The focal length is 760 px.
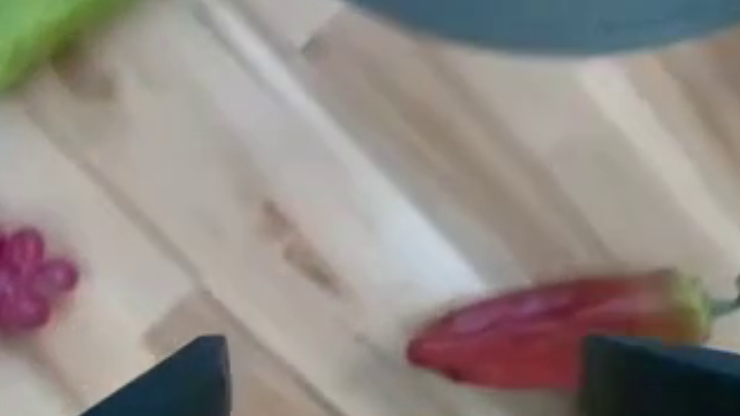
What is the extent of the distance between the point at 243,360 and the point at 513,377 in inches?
4.72

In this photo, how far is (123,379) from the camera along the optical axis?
340 millimetres

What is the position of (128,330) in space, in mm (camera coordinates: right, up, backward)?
(-109, -55, -337)

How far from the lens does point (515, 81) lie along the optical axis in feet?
1.088

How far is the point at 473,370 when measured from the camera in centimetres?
31.6

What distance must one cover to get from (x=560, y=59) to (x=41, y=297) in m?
0.243

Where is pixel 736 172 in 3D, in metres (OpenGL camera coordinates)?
(0.160, 0.015, -0.339)

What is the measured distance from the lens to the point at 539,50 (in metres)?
0.329

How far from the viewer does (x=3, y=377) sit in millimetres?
337

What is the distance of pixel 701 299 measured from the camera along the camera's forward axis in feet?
1.025

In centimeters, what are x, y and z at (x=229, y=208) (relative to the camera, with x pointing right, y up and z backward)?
(-6.2, 0.0, -33.3)

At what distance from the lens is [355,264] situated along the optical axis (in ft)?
1.110

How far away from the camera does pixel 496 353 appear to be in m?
0.316

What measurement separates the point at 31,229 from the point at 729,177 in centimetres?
30.8

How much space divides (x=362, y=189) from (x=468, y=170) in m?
0.047

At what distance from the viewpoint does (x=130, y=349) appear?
0.339 meters

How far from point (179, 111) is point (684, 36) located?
0.716ft

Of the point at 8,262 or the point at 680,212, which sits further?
the point at 680,212

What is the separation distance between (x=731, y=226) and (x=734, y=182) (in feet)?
0.065
